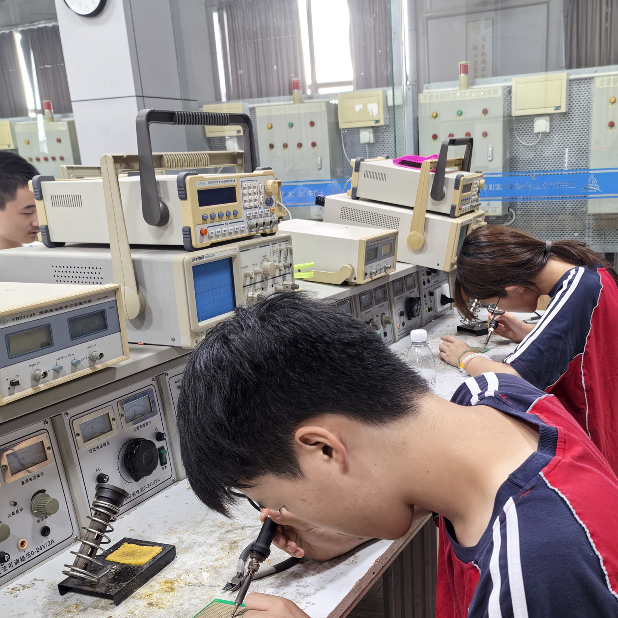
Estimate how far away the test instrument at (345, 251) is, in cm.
205.5
